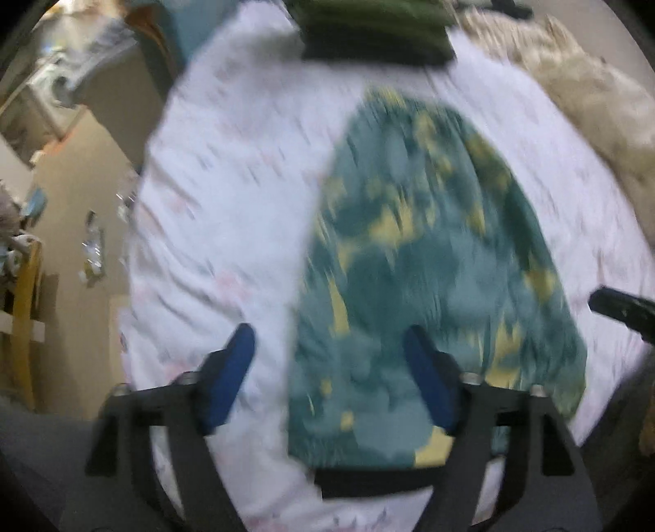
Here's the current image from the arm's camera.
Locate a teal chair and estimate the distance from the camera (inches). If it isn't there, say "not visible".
not visible
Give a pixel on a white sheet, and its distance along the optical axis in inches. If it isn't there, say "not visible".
x=229, y=196, 8.8 inches
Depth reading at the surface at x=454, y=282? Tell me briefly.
Roughly 7.3 inches from the viewpoint.
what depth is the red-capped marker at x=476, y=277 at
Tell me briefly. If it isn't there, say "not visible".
not visible
